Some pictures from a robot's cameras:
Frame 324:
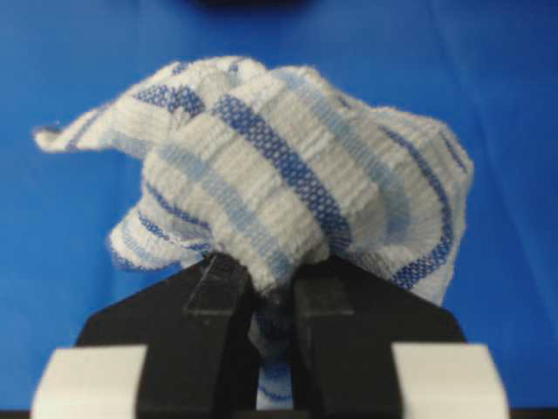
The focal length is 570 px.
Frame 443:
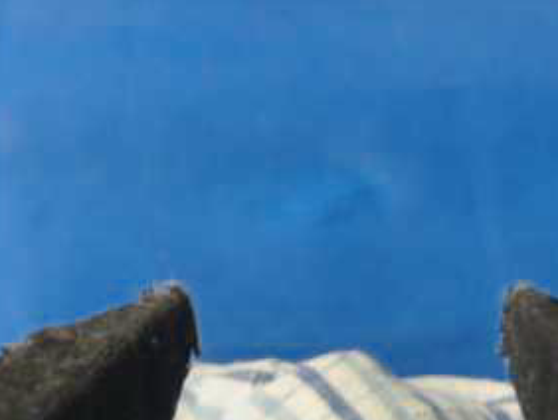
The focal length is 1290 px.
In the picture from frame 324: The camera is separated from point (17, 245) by 389 mm.
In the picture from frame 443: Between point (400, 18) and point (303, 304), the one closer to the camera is point (303, 304).
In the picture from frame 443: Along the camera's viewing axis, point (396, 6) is 553 mm out.
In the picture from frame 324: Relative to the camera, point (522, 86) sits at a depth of 482 mm.
